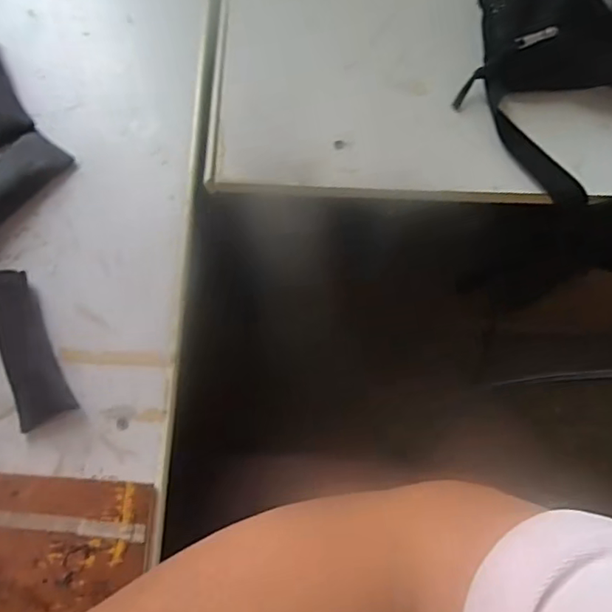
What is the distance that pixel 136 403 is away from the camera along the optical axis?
374mm

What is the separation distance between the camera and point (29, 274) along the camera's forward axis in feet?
1.27

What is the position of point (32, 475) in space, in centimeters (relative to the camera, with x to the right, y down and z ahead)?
(-18.1, 11.2, 35.5)

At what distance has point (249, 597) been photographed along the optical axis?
184mm

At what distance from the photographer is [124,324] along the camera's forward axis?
38.9 cm

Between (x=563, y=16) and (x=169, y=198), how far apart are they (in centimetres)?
31.8

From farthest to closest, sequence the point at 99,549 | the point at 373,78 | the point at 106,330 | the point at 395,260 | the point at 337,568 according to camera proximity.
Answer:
the point at 395,260
the point at 373,78
the point at 106,330
the point at 99,549
the point at 337,568

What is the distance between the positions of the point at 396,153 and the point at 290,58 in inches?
4.59

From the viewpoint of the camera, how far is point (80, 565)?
1.106 ft

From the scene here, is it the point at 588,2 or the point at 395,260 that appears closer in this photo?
the point at 588,2

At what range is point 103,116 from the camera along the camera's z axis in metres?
0.42

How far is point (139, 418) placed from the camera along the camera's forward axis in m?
0.37

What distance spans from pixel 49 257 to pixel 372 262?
54.5cm

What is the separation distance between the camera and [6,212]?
1.298 ft

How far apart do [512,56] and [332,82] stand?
0.14 m

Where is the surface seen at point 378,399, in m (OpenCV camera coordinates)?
(0.116, 0.151, 0.890)

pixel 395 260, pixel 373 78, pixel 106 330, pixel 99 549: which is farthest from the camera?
pixel 395 260

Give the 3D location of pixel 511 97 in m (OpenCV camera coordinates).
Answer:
(0.156, -0.159, 0.426)

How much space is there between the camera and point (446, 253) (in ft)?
2.79

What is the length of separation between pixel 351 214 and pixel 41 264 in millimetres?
505

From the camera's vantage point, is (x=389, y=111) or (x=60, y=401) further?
(x=389, y=111)

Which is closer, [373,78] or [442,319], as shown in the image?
[373,78]
